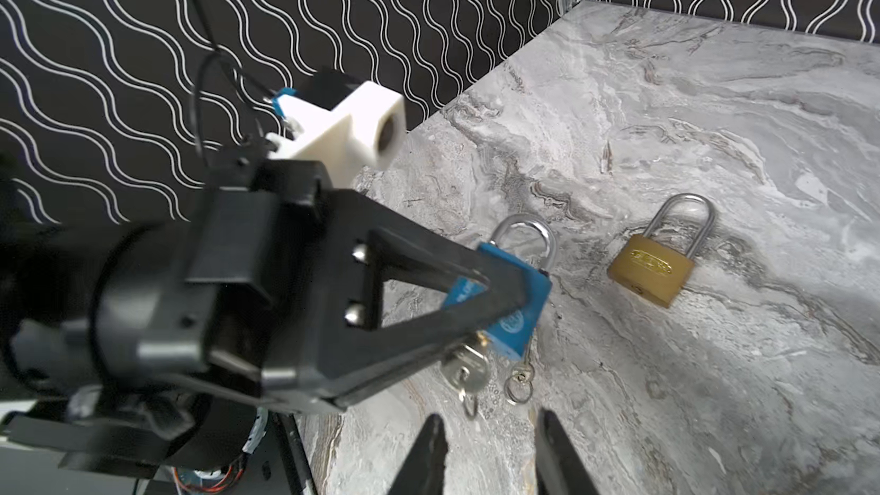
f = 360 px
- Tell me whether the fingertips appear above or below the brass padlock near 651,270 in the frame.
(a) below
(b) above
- a
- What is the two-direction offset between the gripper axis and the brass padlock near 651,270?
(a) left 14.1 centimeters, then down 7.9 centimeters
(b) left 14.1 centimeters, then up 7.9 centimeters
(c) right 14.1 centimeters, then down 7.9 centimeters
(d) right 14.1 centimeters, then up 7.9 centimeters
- c
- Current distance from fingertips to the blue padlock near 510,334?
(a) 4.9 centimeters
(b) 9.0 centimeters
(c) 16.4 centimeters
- a
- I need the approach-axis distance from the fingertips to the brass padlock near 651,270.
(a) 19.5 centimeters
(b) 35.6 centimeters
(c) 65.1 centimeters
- a
